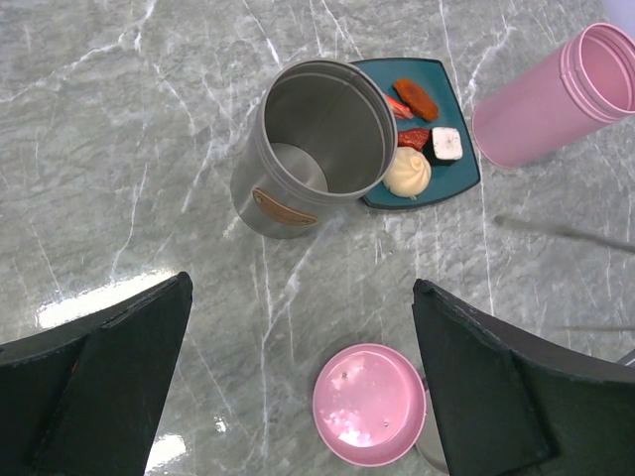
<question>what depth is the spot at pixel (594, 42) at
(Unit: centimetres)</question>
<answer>43 centimeters.</answer>
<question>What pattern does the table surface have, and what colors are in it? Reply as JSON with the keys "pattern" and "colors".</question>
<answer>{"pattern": "marble veining", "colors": ["gray", "white"]}</answer>
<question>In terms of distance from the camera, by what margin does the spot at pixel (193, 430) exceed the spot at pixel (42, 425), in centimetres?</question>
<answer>28 centimeters.</answer>
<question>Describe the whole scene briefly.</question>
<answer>A gripper with two dark fingers is above a gray marble-look surface. On it are a gray cylindrical container with a brown strip on its side, a teal plate holding small food-like pieces, a pink cylindrical container lying tilted in view, and a round pink dish. Part of another grayish item shows beside the pink dish.</answer>
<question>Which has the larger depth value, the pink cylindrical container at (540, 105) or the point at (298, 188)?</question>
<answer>The pink cylindrical container.</answer>
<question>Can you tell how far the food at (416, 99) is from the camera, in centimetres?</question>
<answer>47 centimeters.</answer>
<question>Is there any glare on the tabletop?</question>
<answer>Yes, bright white reflections at lower left</answer>
